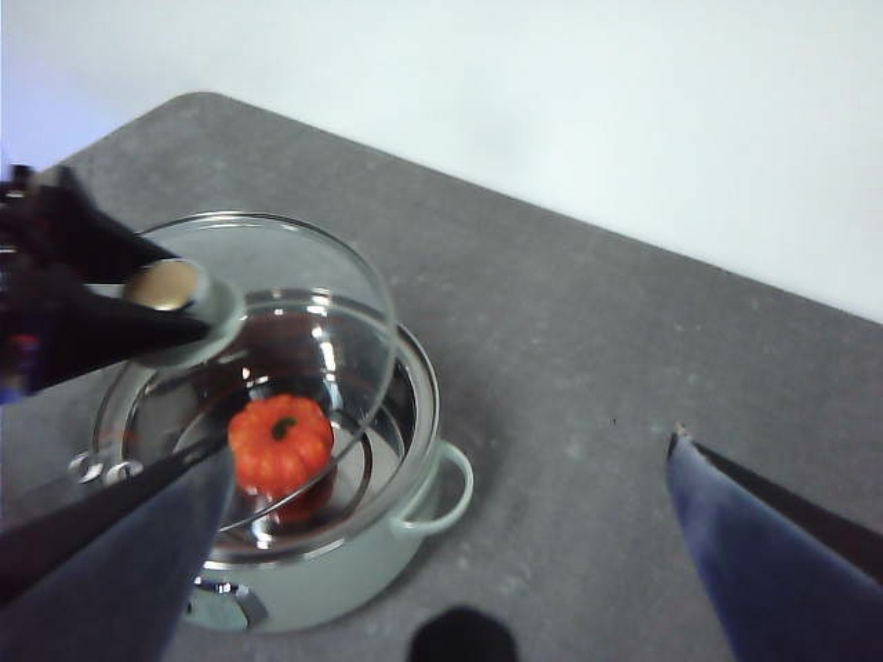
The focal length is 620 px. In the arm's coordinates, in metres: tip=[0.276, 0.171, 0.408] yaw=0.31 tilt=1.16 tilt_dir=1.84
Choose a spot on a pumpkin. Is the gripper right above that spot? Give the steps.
Pumpkin: at (280, 442)
Going straight down, the gripper lands: below the image
Gap right in the image ≈ -0.097 m
Gap up in the image ≈ 0.190 m
Image right, in the arm's axes = (cos(yaw), sin(yaw)) = (cos(0.31), sin(0.31)) = (0.952, 0.305)
Image up, in the arm's axes = (-sin(yaw), cos(yaw)) = (-0.305, 0.952)
Move = gap right * image right + gap up * image up = -0.097 * (0.952, 0.305) + 0.190 * (-0.305, 0.952) = (-0.150, 0.151) m
Goal = tip + move = (0.276, 0.171) + (-0.150, 0.151) = (0.126, 0.322) m
Length of the move = sqrt((-0.150)^2 + 0.151^2) = 0.213 m
Lined up (within 0.02 m)? 0.213 >= 0.02, so no
